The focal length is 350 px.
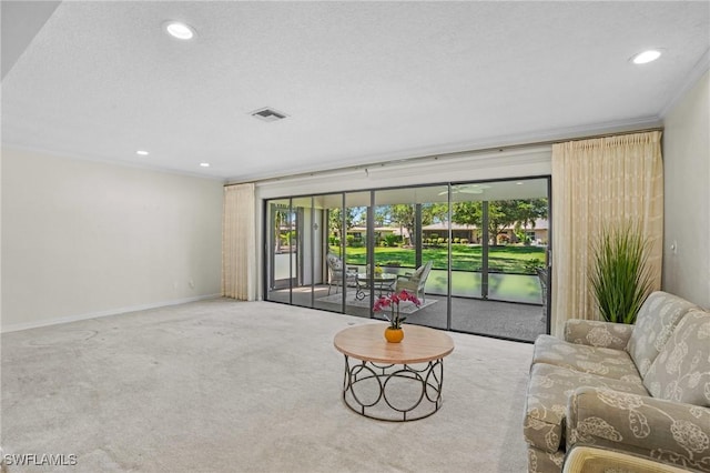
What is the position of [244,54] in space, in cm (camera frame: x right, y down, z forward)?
(-73, -120, 231)

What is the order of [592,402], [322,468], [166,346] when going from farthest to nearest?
[166,346]
[322,468]
[592,402]

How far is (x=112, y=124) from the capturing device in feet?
12.5

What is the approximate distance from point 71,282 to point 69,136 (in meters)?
2.26

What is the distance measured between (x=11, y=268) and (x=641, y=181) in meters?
7.55

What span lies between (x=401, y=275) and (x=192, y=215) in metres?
4.15

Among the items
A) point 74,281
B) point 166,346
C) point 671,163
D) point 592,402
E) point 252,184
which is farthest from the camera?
point 252,184

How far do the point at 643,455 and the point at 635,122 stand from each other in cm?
344

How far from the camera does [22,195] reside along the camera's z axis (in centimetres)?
473

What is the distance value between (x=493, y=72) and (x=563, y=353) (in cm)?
209

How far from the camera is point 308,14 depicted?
190cm

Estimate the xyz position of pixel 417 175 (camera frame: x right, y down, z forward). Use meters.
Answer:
(0.91, -0.88, 5.09)

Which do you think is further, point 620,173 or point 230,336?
point 230,336

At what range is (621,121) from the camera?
3611 mm

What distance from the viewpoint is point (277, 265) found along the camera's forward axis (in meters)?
7.06

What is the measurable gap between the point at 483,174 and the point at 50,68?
439 cm

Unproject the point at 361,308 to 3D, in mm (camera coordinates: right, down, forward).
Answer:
(106, 1245, 6074)

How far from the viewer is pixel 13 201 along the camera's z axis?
466cm

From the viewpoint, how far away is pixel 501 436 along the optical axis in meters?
2.26

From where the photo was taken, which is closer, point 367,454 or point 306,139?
point 367,454

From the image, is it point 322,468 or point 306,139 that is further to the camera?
point 306,139

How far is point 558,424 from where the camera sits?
5.45 feet

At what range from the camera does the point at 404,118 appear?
11.7 ft
